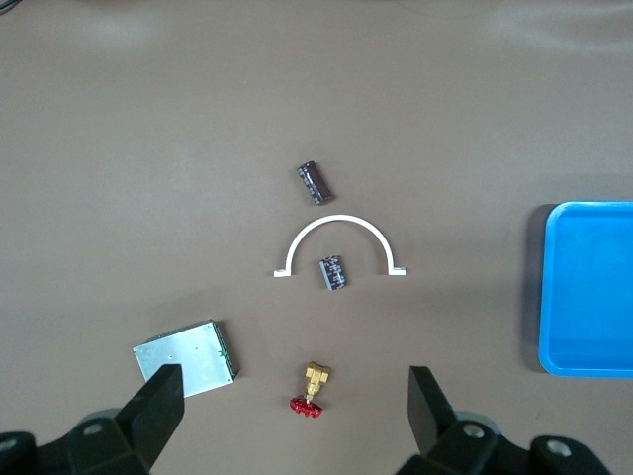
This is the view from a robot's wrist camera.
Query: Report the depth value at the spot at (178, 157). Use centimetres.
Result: Approximately 59.2 cm.
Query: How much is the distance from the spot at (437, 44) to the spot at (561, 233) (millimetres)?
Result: They're about 344 mm apart.
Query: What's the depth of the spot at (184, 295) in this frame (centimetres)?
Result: It's roughly 60.8 cm from the lens.
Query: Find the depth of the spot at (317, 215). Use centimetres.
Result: Approximately 59.4 cm.
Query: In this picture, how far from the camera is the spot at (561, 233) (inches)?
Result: That's 23.0 in.
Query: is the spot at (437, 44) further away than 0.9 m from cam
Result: No.
